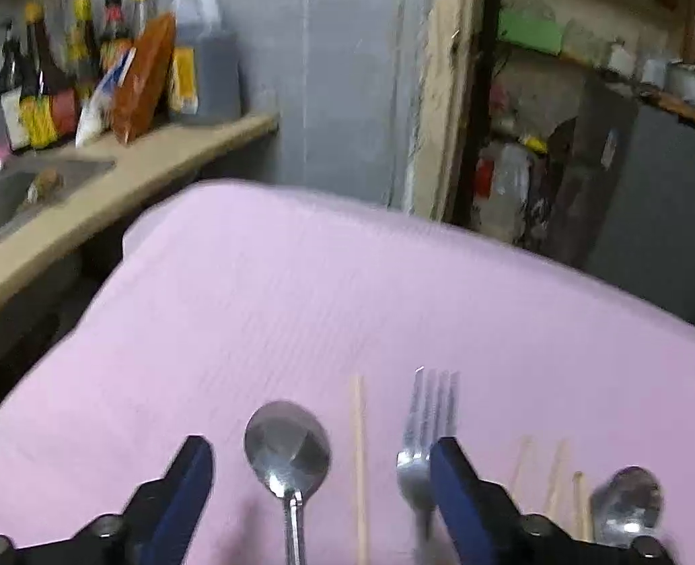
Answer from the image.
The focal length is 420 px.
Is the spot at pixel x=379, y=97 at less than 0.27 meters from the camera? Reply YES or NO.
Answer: NO
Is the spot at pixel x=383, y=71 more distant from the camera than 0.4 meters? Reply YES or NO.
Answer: YES
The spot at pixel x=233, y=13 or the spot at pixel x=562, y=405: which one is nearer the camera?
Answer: That's the spot at pixel x=562, y=405.
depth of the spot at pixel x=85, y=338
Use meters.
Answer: Estimated at 0.205 meters.
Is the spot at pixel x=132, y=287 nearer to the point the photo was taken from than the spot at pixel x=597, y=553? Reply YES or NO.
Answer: NO
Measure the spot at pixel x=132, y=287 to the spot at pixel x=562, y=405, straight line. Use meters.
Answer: Estimated: 0.263 meters.
